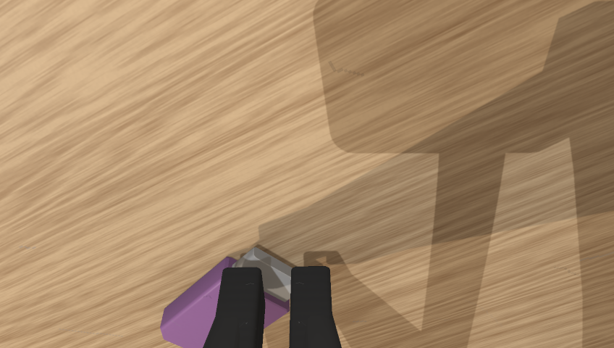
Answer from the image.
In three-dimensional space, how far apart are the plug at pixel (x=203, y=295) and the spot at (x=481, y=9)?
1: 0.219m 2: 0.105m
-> 2
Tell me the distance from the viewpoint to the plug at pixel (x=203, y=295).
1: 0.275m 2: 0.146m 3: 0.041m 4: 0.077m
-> 2
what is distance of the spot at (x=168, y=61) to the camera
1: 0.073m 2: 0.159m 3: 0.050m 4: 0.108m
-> 4
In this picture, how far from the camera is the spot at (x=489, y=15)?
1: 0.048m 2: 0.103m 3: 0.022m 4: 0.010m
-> 2
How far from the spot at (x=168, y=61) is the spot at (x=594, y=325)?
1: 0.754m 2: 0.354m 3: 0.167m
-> 3
